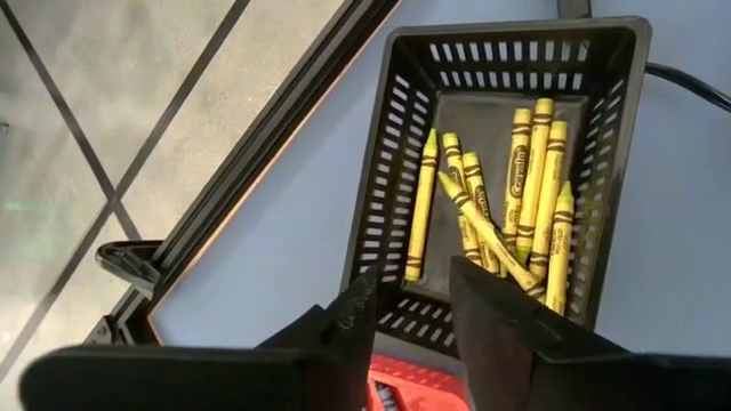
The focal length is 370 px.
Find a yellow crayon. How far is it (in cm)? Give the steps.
Location: (425, 190)
Edges: (411, 279), (434, 129)
Size in pixels = √((434 - 411)² + (279 - 129)²) = 152 px
Real size ≈ 9.0 cm
Distance from the camera = focal length · real size / size in pixels = 370 · 9.0 / 152 = 21.9 cm
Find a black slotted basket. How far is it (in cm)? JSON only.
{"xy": [468, 72], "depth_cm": 20.0}
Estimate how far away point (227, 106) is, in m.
1.284
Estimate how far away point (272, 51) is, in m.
1.201
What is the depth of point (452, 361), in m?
0.165
